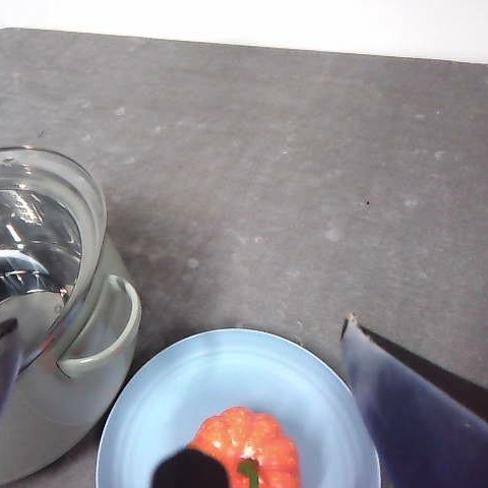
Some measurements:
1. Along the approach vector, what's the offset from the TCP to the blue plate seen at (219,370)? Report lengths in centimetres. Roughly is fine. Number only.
21
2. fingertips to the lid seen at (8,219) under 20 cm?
no
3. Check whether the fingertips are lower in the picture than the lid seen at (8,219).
yes
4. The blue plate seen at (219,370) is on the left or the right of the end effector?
right
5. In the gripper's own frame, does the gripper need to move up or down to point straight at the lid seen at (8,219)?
down
